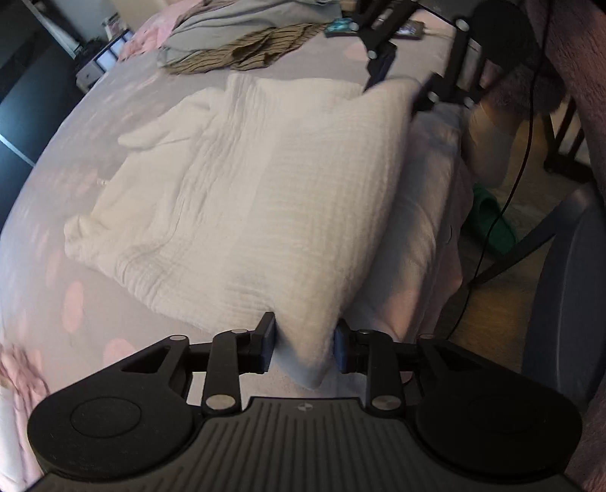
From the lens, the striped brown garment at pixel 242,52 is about 0.37 meters away.
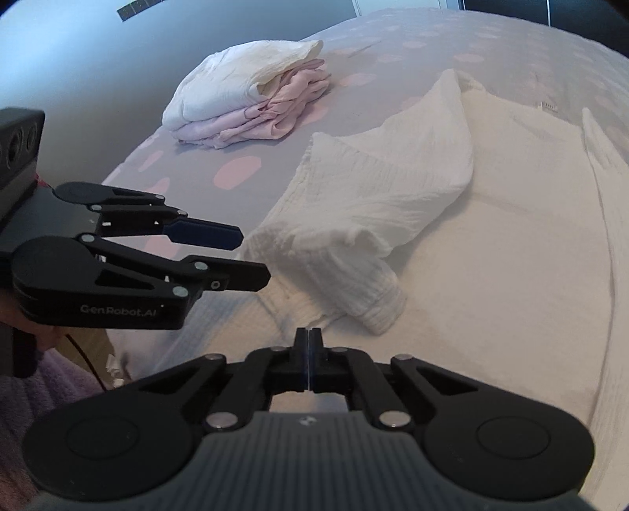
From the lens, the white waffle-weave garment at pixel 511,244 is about 0.21 meters away.
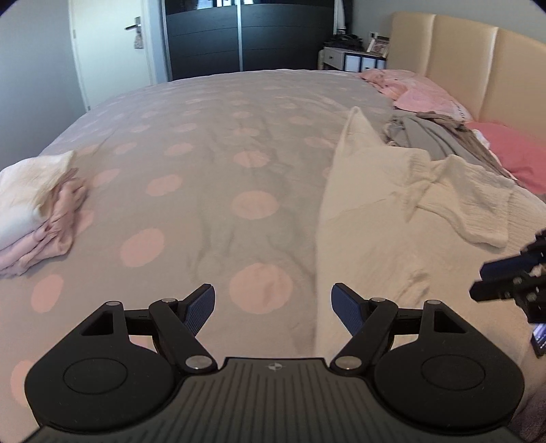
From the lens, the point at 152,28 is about 1.58 meters away.
